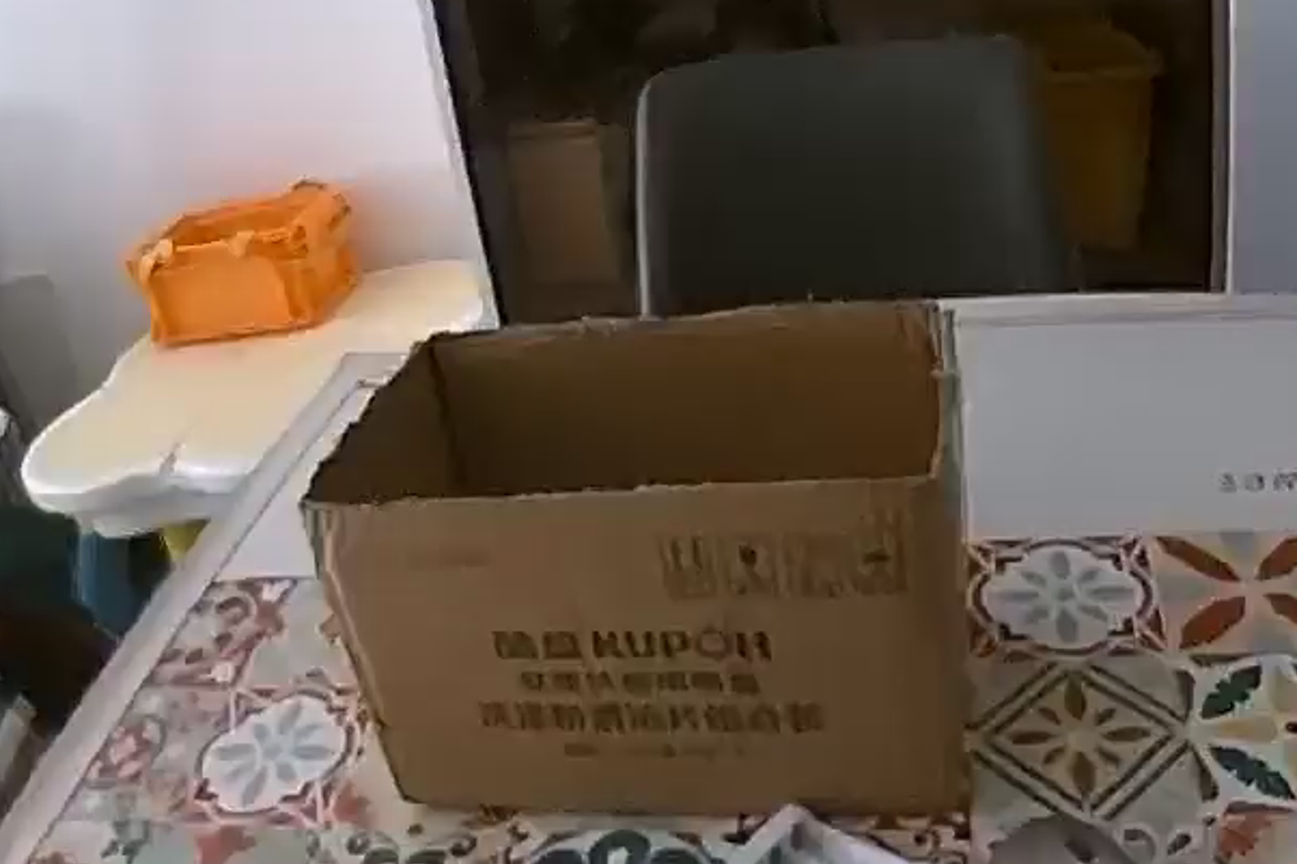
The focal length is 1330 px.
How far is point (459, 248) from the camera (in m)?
1.823
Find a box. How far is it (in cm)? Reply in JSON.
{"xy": [632, 567], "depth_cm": 44.5}
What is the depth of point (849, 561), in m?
0.435
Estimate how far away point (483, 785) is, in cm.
52.4
